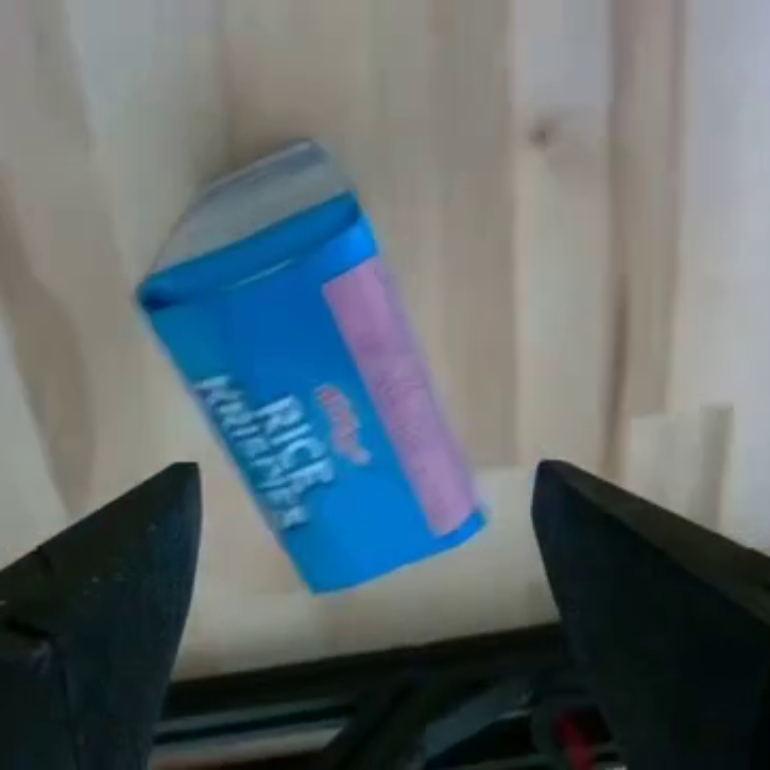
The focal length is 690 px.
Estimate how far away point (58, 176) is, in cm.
22.2
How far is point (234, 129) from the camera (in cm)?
22.0
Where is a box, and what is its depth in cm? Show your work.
Pixel: (313, 407)
Edges: (209, 427), (408, 327)
Size in the image = √((408 − 209)² + (427 − 327)²) = 223 px
Real size ≈ 3.9 cm
Distance from the camera = focal length × real size ÷ size in the image = 690 × 3.9 ÷ 223 = 12.1 cm
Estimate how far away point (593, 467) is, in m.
0.280
